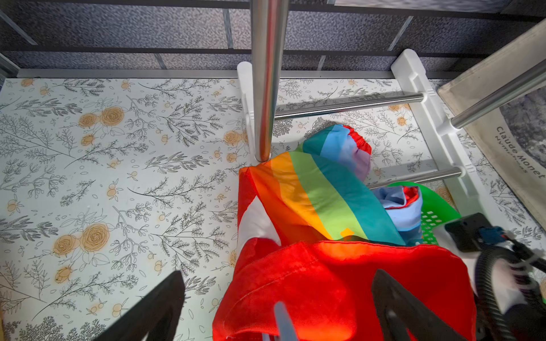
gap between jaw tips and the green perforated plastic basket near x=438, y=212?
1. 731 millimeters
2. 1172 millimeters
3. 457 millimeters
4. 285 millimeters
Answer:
4
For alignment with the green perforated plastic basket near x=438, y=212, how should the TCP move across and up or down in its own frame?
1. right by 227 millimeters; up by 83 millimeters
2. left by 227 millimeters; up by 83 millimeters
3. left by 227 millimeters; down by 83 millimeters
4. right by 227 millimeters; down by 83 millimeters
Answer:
4
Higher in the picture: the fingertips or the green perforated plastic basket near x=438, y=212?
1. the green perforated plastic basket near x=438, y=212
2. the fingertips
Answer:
1
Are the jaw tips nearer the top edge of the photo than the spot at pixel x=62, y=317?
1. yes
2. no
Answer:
1
